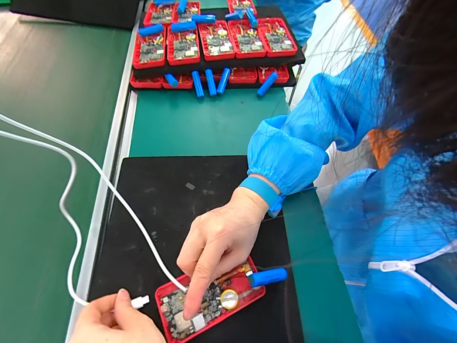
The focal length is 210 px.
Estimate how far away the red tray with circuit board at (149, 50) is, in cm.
42.4
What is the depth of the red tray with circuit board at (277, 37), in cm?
44.2
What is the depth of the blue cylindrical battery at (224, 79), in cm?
42.7
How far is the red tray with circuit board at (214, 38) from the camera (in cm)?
43.0
